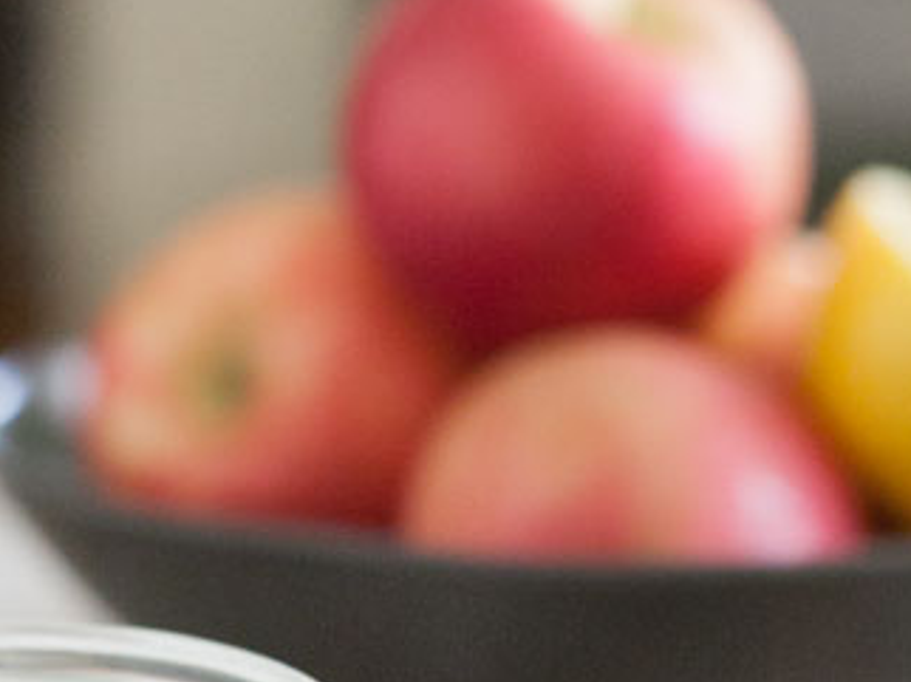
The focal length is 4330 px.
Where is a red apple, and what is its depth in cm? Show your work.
Position in the image: (575, 125)
Opposite edges: (343, 154), (807, 91)
Apparent size = sqrt((807 - 343)^2 + (154 - 91)^2) = 468 px
Physical size: about 6.8 cm
Distance from the camera = focal length * physical size / apparent size = 4330 * 6.8 / 468 = 62.9 cm
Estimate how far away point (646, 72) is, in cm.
62.4
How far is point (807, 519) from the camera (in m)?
0.577
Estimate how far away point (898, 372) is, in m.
0.580
